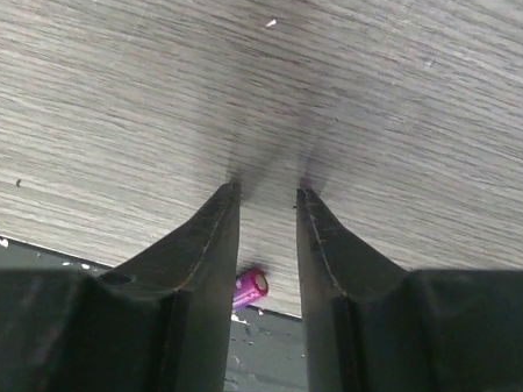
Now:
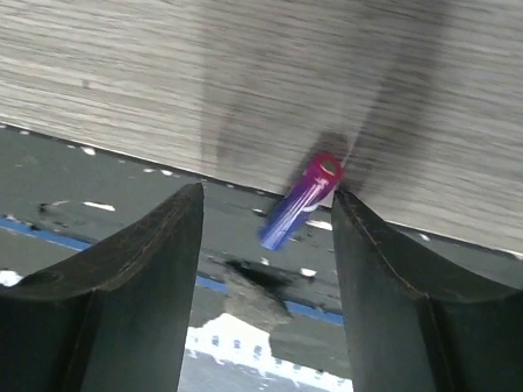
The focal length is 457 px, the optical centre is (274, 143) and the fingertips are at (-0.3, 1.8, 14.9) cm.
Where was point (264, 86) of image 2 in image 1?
[196, 201]
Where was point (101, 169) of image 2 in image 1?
[12, 260]
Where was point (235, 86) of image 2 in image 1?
[169, 198]
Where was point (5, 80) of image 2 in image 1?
out of view
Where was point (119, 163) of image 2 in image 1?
[34, 255]
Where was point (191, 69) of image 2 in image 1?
[131, 180]
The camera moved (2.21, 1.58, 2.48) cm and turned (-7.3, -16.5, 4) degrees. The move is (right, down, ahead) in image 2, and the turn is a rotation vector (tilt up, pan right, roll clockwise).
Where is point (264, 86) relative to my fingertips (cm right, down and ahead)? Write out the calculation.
Match in image 1: (196, 201)
Lens distortion: small
Corrected for the turn = (196, 201) rotated by (7.3, 16.5, -4) degrees = (331, 143)
Parallax in x = 331 - 264 = 67 px
Pixels from centre = 331 - 274 = 57 px
Depth = (focal length * move right - pixels from centre * move ahead) / parallax = (457 * 2.21 - 57 * 2.48) / 67 = (1009.97 - 141.36) / 67 = 868.61 / 67 = 13.0 cm
Right of the camera = (x - centre x) * depth / focal length = (264 - 274) * 13.0 / 457 = -0.3 cm
Down from the camera = (y - centre y) * depth / focal length = (86 - 143) * 13.0 / 457 = -1.6 cm
From the fingertips = (right, down, depth) - fingertips = (-0.3, -1.6, 13.0) - (-0.3, 1.8, 14.9) = (0.0, -3.4, -1.9) cm
Between the fingers? no
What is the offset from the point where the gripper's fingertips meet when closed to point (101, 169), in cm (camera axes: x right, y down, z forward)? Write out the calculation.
Match in image 1: (12, 260)
Lens distortion: small
Corrected for the turn = (12, 260) rotated by (7.3, 16.5, -4) degrees = (175, 202)
Parallax in x = 175 - 101 = 74 px
Pixels from centre = 175 - 274 = -99 px
Depth = (focal length * move right - pixels from centre * move ahead) / parallax = (457 * 2.21 - (-99) * 2.48) / 74 = (1009.97 - (-245.52)) / 74 = 1255.49 / 74 = 17.0 cm
Right of the camera = (x - centre x) * depth / focal length = (101 - 274) * 17.0 / 457 = -6.4 cm
Down from the camera = (y - centre y) * depth / focal length = (169 - 143) * 17.0 / 457 = 1.0 cm
From the fingertips = (right, down, depth) - fingertips = (-6.4, 1.0, 17.0) - (-0.3, 1.8, 14.9) = (-6.1, -0.8, 2.1) cm
Between the fingers? no
